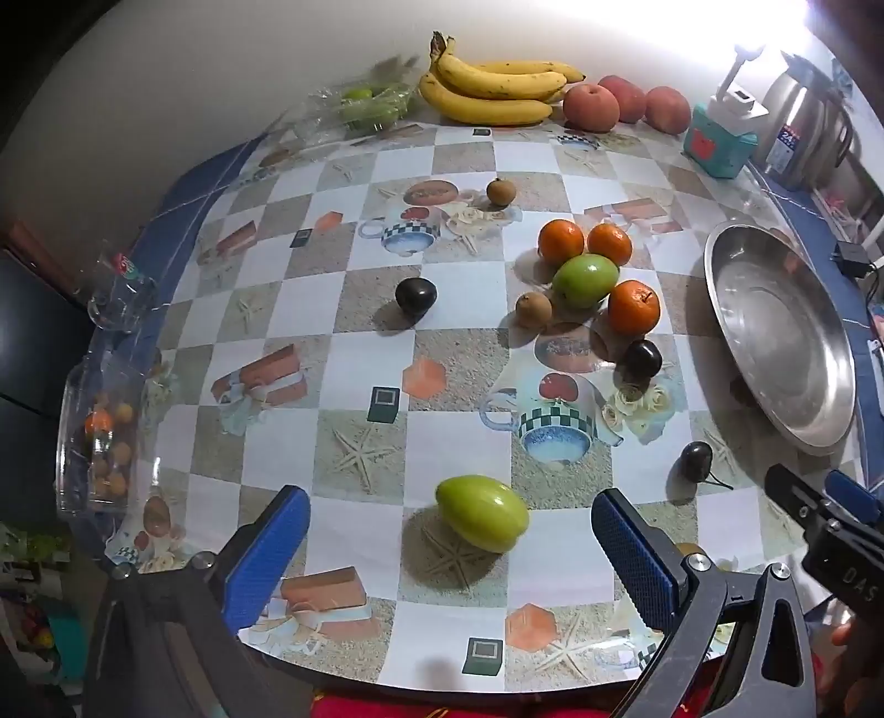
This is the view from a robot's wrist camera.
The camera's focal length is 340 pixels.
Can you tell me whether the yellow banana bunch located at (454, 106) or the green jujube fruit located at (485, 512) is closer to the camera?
Comparing how far the yellow banana bunch located at (454, 106) and the green jujube fruit located at (485, 512) are from the camera, the nearer is the green jujube fruit.

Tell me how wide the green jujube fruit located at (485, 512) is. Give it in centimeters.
Width-wise, the green jujube fruit located at (485, 512) comes in at 3.6 cm.

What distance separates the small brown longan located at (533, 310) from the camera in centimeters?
The small brown longan located at (533, 310) is at a depth of 21.6 cm.

